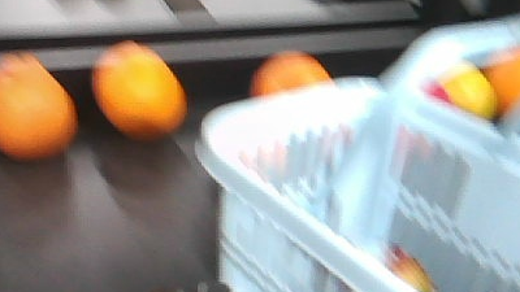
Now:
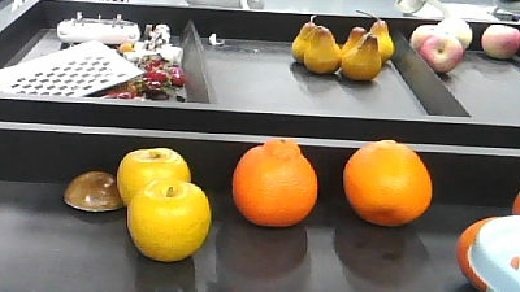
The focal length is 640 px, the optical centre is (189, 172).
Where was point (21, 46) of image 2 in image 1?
out of view
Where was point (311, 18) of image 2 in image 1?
out of view
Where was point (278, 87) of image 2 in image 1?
[25, 3]
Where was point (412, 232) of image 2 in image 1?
[170, 139]
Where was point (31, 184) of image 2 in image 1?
out of view
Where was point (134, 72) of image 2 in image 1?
out of view
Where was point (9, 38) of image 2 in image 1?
out of view
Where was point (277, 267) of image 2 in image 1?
[40, 199]
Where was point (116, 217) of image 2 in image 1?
out of view
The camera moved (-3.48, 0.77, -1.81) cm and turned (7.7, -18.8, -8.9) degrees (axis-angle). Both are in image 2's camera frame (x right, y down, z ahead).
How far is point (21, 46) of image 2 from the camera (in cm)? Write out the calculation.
Match in image 1: out of view, so can't triangulate
Depth ≈ 133.9 cm
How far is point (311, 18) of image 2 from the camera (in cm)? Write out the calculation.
Match in image 1: out of view, so can't triangulate
Depth ≈ 150.1 cm
